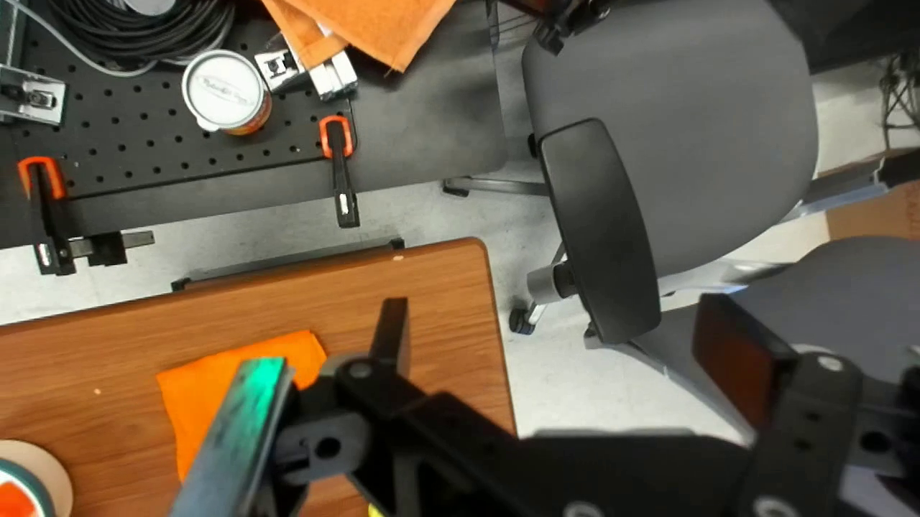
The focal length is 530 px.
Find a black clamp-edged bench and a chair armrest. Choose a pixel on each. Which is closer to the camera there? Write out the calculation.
Black clamp-edged bench: pixel (166, 144), depth ≈ 50.1 cm
Chair armrest: pixel (600, 230), depth ≈ 55.1 cm
Compare the depths: 50.1 < 55.1
Answer: black clamp-edged bench
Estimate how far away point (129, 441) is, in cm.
52.5
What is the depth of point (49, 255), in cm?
46.9
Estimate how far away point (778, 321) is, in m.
0.639
